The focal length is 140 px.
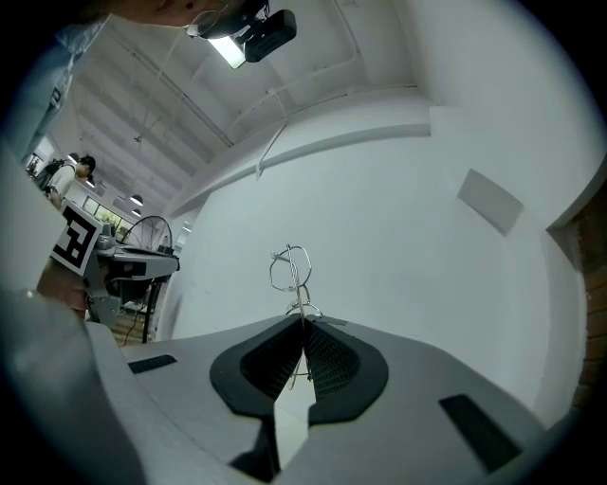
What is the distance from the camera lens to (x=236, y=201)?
1099 millimetres

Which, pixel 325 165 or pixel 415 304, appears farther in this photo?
pixel 325 165

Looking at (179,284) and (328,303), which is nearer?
(328,303)

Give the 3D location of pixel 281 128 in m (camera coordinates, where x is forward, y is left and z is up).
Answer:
(1.307, 0.255, 1.259)

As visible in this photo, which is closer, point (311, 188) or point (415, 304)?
point (415, 304)

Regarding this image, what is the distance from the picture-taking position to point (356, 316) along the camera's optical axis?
38.4 centimetres

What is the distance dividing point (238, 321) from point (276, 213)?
1.878 feet

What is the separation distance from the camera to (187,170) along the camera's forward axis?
9.982 ft

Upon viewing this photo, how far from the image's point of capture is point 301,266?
0.548 meters

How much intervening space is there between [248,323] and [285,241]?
394 mm

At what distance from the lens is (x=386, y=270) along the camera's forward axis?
401mm

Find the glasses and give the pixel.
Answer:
[287,269]

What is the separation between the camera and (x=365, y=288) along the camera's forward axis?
0.409 metres

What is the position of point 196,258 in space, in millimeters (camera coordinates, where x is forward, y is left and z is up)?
(1044, 910, -123)

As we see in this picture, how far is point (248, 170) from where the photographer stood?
118.3 centimetres

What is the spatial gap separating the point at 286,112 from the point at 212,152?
2374 mm

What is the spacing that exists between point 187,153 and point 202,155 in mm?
528

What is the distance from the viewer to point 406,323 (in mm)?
312
